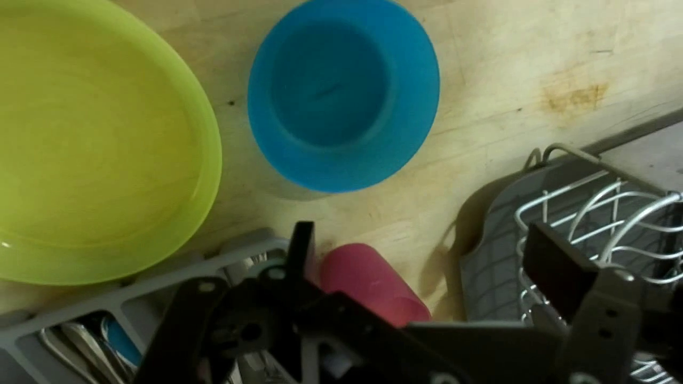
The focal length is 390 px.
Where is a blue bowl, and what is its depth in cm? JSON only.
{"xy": [343, 96], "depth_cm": 27.9}
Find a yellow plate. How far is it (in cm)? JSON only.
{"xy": [90, 141], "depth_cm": 24.6}
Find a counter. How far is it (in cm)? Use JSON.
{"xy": [506, 63], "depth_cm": 30.5}
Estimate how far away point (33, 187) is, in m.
0.249
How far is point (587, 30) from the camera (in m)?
0.311
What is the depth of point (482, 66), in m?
0.301
